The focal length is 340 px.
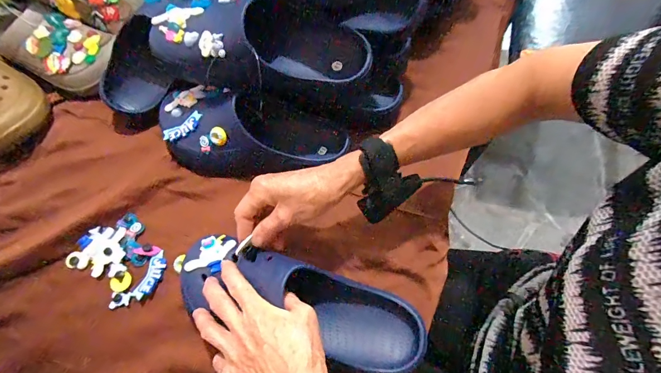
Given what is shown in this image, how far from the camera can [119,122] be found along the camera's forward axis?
0.527 meters

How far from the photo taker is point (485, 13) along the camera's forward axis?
0.634m

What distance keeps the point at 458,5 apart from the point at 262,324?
603 mm

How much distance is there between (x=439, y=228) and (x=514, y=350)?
0.508ft

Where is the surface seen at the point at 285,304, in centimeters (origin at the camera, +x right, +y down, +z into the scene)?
(-4.3, 11.2, 32.1)

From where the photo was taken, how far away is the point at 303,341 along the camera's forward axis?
0.292m

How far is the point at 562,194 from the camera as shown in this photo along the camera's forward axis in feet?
3.601

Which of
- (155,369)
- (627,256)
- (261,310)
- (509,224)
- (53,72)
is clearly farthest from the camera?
(509,224)

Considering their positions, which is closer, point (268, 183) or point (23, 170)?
point (268, 183)

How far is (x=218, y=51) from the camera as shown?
1.281 ft

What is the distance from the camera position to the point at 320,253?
433 millimetres

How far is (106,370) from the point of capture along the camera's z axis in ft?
1.256

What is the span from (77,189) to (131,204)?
0.290 feet

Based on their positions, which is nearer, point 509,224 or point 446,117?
point 446,117

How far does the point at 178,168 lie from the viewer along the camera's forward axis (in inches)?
19.45

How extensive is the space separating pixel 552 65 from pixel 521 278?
293mm

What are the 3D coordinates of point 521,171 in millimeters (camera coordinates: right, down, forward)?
(625, -48, 1107)

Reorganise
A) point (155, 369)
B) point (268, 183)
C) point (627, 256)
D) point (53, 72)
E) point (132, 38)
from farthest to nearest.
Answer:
1. point (53, 72)
2. point (132, 38)
3. point (155, 369)
4. point (268, 183)
5. point (627, 256)

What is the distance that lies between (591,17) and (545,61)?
769 mm

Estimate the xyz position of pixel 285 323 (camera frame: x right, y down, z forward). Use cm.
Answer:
(-4.1, 12.2, 30.3)

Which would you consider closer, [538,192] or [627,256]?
[627,256]

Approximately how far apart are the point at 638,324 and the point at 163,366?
43.5cm

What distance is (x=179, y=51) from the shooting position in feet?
1.347
